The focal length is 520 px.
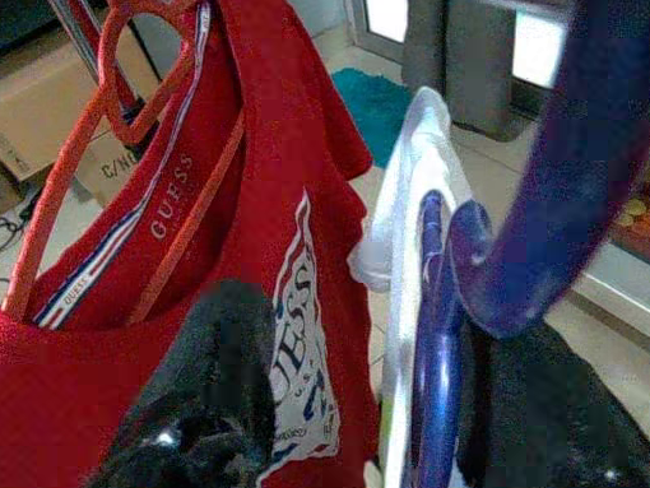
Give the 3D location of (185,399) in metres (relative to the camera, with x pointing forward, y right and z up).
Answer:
(0.065, -0.018, -0.020)

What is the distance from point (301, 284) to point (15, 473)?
0.613ft

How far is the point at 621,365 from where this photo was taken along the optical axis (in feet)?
2.794

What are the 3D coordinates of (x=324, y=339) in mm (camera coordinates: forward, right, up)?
(381, 0, -71)

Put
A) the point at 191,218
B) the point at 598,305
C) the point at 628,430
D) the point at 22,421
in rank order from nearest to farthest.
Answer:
the point at 628,430
the point at 22,421
the point at 191,218
the point at 598,305

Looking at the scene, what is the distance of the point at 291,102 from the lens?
0.311 m

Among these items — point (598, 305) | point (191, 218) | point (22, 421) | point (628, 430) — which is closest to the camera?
point (628, 430)

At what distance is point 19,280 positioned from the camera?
0.172m

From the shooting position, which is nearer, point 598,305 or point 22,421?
point 22,421

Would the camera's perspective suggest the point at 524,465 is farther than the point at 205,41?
No

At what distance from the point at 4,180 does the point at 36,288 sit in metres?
1.553

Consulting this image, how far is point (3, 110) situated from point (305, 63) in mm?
1137

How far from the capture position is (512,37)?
1026mm

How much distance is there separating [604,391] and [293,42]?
29.6cm

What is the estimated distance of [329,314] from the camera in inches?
15.30

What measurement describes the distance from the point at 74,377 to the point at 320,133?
22.5 cm

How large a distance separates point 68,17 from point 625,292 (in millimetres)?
870

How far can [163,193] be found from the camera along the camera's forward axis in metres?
0.230

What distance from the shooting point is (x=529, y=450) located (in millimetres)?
63

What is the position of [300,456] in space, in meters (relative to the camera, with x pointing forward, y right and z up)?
(0.353, -0.017, -0.148)

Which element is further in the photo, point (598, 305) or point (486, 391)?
point (598, 305)

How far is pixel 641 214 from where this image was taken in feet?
2.919

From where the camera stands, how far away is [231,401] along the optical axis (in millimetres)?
68
